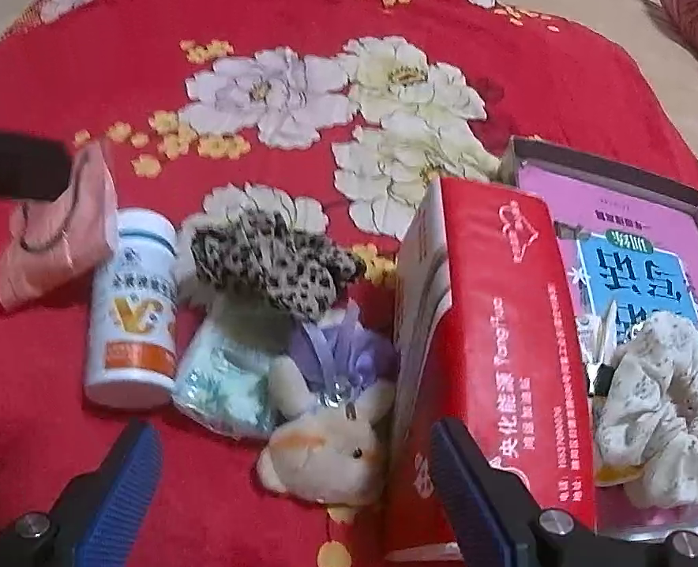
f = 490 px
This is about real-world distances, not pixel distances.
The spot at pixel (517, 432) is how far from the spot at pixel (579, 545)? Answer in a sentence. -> The distance is about 10.4 cm.
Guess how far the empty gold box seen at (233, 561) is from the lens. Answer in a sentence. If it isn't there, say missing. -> missing
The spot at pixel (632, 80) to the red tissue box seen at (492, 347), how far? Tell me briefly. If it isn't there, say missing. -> Straight line: 56.6 cm.
